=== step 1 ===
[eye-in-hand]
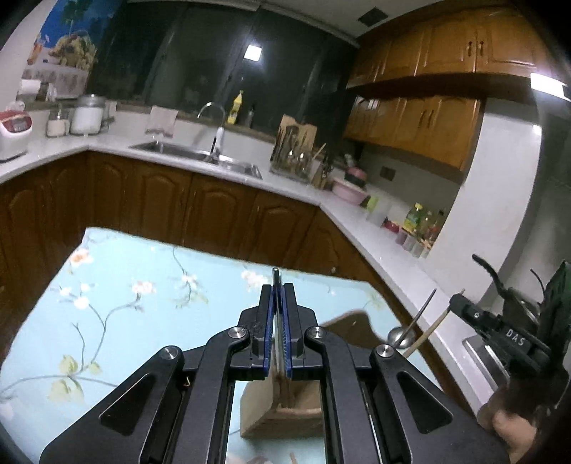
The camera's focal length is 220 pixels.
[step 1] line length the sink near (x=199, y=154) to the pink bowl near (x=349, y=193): 42.7 inches
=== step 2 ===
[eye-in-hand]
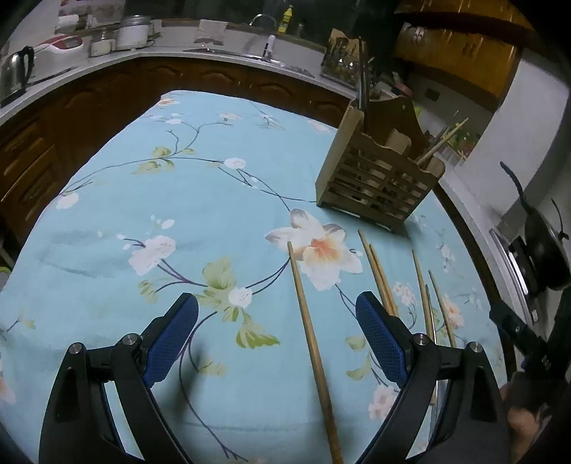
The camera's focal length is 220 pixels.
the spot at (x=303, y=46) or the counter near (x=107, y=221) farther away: the spot at (x=303, y=46)
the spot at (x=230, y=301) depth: 6.8 inches
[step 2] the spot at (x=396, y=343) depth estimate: 2.7 inches
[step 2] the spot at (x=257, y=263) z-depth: 8.1 inches
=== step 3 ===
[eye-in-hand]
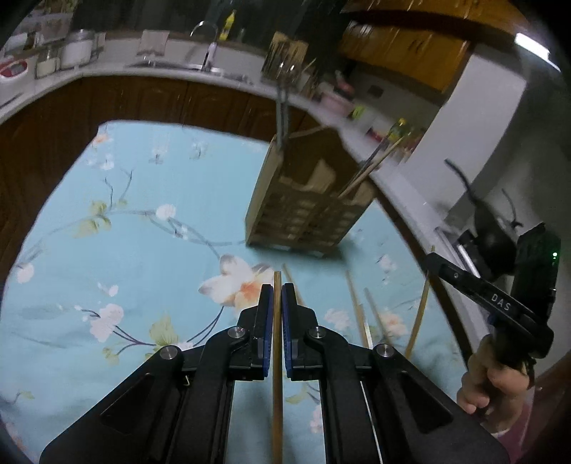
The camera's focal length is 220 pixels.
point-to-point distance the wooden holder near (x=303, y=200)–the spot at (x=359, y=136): 40.8 inches
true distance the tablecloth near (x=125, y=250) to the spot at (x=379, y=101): 69.0 inches
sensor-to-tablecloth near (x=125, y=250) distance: 9.0 inches
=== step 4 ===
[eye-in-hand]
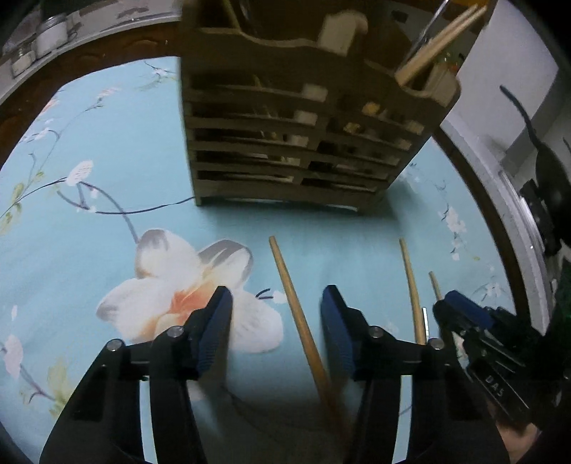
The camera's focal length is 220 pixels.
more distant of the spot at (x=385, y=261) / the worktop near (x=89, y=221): the spot at (x=385, y=261)
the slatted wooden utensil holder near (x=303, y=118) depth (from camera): 3.9 inches
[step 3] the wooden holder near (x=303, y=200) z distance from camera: 10.5 inches
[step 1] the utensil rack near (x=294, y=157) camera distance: 56.7 inches
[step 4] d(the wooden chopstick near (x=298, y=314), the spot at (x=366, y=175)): 4.1 inches
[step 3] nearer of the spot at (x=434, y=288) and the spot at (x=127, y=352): the spot at (x=127, y=352)
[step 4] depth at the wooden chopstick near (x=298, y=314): 5.0 inches
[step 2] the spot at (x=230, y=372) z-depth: 5.3 inches
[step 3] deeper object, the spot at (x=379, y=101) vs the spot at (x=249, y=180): the spot at (x=379, y=101)
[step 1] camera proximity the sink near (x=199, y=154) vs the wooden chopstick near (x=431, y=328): the wooden chopstick
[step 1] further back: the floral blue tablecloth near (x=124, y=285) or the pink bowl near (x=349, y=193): the pink bowl
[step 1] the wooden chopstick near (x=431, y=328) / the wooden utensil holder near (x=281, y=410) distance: 6.6 inches
